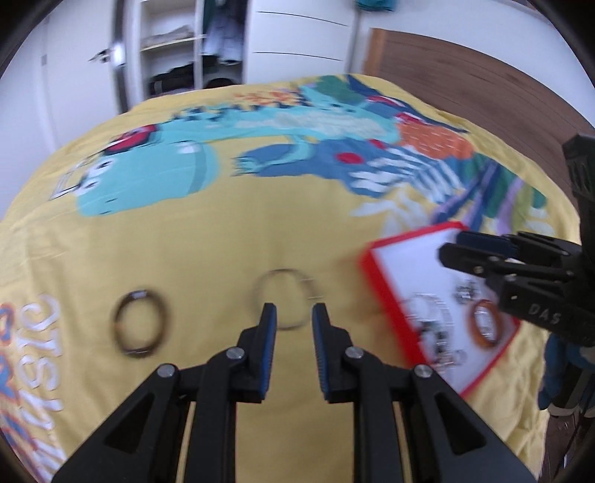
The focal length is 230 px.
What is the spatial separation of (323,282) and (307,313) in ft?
0.14

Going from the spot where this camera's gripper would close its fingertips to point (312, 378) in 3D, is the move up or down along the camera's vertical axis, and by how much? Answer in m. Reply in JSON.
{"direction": "down", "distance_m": 0.084}

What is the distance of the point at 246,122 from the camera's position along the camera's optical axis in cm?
54.2

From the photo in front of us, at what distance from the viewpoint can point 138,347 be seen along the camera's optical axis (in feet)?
0.58

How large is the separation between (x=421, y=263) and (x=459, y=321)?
0.10 metres

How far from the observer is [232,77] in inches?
53.53

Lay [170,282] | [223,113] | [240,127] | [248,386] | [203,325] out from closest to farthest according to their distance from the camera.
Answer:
[248,386], [203,325], [170,282], [240,127], [223,113]

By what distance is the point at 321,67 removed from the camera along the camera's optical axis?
1.17 metres

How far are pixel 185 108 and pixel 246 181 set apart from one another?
0.54m

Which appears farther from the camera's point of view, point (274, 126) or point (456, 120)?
point (456, 120)

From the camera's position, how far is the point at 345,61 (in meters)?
1.18

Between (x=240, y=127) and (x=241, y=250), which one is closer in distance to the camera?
(x=241, y=250)

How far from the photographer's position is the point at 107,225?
267mm

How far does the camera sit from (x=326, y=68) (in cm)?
118.5

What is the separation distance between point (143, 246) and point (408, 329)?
0.33 metres

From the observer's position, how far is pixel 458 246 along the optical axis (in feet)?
0.43

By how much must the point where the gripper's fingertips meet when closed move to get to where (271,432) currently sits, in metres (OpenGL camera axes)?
(-0.020, -0.121, -0.020)

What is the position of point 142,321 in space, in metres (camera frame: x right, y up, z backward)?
(-0.163, -0.076, -0.198)

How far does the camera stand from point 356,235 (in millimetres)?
298

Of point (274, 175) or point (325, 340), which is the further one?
point (274, 175)

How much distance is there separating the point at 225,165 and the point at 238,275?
239 mm

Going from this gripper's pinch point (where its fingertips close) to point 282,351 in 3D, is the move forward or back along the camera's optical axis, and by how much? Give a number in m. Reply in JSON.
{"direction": "forward", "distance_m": 0.075}

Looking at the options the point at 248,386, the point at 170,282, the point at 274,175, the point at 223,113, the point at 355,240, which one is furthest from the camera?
the point at 223,113

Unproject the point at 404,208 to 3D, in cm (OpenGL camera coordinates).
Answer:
(18.4, 7.0, -34.8)

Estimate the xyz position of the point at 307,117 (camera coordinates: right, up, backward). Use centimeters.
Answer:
(3.7, 39.3, -58.9)

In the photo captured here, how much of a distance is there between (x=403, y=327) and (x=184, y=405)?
0.21 metres

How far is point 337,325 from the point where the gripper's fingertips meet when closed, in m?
0.11
